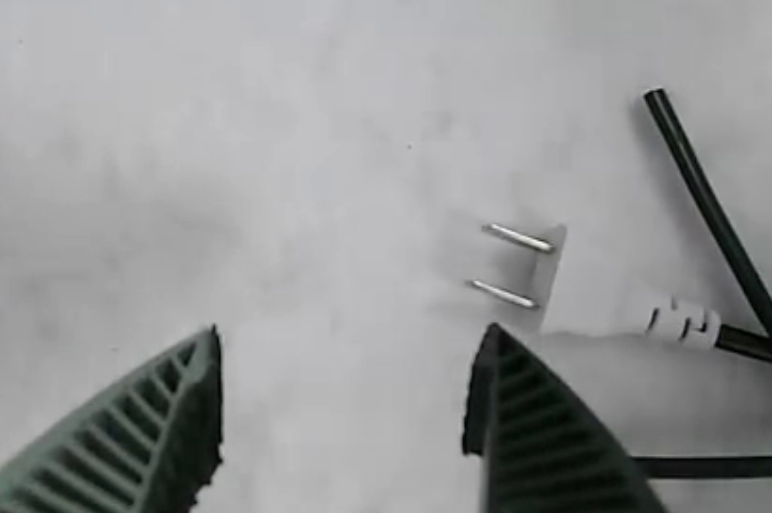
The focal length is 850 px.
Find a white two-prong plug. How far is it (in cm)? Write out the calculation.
Pixel: (582, 295)
Edges: (572, 332), (612, 262)
Apparent size = sqrt((612 - 572)^2 + (332 - 262)^2) = 81 px
Actual size: about 1.9 cm
Distance = focal length * actual size / apparent size = 850 * 1.9 / 81 = 19.9 cm
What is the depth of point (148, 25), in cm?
20.7
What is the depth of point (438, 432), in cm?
19.1
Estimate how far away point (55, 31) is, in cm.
20.9
